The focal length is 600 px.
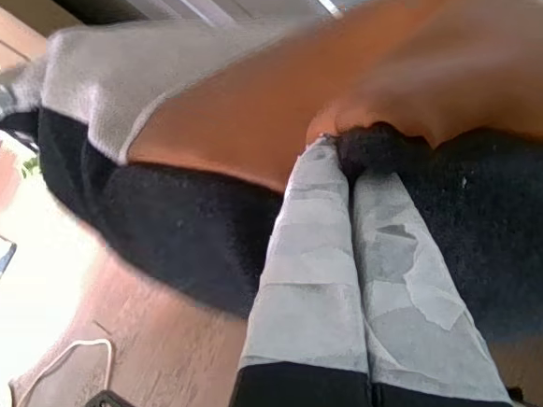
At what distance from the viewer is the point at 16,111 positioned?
0.373 metres

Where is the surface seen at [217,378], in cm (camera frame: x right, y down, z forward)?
(-12.5, 41.4, 143.3)

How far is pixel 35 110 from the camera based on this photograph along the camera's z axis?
37.2 cm

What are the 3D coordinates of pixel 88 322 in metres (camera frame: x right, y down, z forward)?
(-0.629, 0.412, 2.108)

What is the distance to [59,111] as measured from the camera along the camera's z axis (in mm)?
354

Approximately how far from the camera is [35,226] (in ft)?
10.112

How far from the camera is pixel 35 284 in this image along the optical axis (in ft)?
8.814

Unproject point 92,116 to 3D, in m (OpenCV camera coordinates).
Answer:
(-0.097, -0.048, 0.331)

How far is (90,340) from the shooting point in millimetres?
2043

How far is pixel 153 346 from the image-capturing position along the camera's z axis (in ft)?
5.635

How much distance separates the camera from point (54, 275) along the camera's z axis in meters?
2.565

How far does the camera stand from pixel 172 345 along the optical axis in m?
1.644

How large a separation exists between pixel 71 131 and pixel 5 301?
2816 mm
